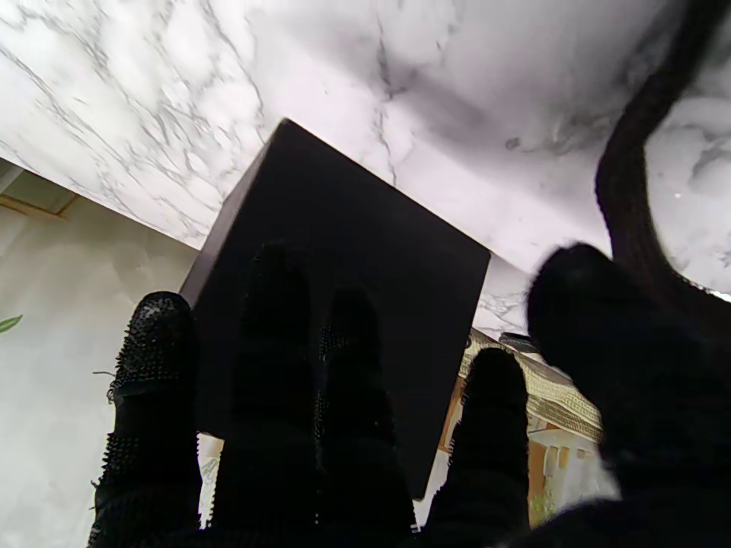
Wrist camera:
In this image, the depth of the spot at pixel (555, 436) is roughly 112.2 cm.
The distance separating the spot at pixel (69, 130) and the spot at pixel (403, 199) is roughly 25.5 cm.
A string stretched from the spot at pixel (106, 235) to the spot at pixel (236, 320) would measure 46.8 cm.
The image puts the spot at pixel (34, 192) at a depth of 51.9 cm.
The spot at pixel (106, 235) lies at roughly 53.5 cm from the camera.
Looking at the spot at pixel (370, 67) and the spot at pixel (69, 130), what sits nearer the lens is the spot at pixel (370, 67).
